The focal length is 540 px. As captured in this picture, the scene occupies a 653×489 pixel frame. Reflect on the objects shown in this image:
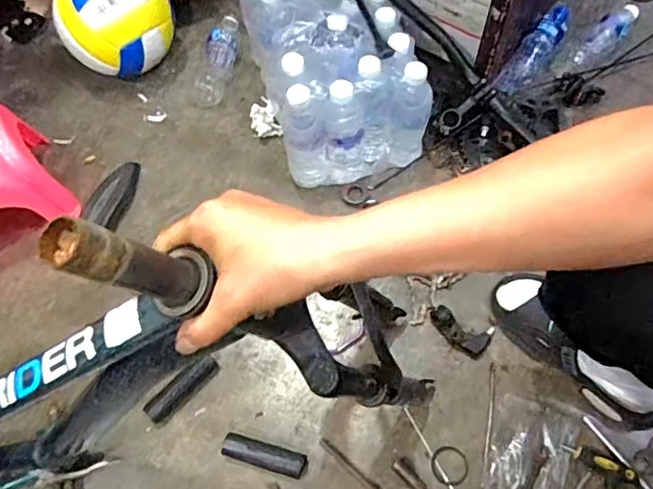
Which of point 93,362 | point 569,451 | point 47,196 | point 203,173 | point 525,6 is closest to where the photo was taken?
point 93,362

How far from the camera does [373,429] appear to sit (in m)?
0.773

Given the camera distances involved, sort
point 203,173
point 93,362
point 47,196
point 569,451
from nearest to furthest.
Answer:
point 93,362 < point 569,451 < point 47,196 < point 203,173

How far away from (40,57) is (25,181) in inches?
14.19

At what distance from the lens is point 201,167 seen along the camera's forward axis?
98.8 centimetres

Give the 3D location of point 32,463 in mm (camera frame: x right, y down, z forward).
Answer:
(-379, 281, 707)

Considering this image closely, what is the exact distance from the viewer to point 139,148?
1.012 m

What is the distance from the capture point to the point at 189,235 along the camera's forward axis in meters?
0.351

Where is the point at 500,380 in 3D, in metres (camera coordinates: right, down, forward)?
(0.257, 0.200, 0.796)

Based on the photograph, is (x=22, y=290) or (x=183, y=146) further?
(x=183, y=146)

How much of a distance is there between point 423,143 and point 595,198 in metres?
0.691

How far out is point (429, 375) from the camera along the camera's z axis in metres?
0.809

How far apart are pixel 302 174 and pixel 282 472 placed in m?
0.470

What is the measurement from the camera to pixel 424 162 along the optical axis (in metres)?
0.972

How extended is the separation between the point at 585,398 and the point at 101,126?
951 millimetres

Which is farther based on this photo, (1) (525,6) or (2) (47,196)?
(1) (525,6)

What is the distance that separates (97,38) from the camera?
93.7 cm

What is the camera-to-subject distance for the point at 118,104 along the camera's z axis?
1.045 metres

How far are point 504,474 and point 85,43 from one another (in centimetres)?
97.5

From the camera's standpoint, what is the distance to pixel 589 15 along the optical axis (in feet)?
3.615

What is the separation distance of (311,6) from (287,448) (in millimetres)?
666

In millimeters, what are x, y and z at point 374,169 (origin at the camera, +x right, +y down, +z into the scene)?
(85, -133, 952)

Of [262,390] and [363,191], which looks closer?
[262,390]
